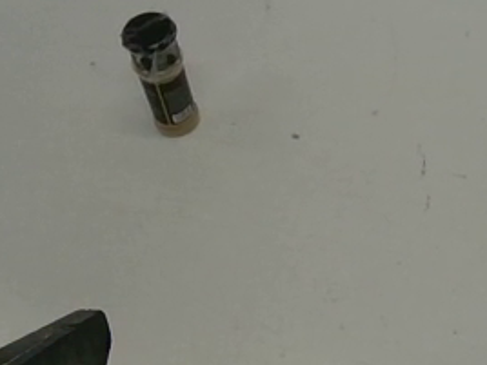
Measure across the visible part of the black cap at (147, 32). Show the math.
Real size ≈ 4.0 cm
Opposite edges: (122, 32), (175, 32)
Apparent size = 175 - 122 = 53 px
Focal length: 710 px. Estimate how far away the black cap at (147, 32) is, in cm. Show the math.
Distance = focal length · real size / apparent size = 710 · 4.0 / 53 = 53.6 cm
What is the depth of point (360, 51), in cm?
65.8
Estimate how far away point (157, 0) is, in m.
0.694
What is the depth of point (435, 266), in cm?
54.6
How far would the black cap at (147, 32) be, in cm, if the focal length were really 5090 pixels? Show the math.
Distance = focal length · real size / apparent size = 5090 · 4.0 / 53 = 384.2 cm
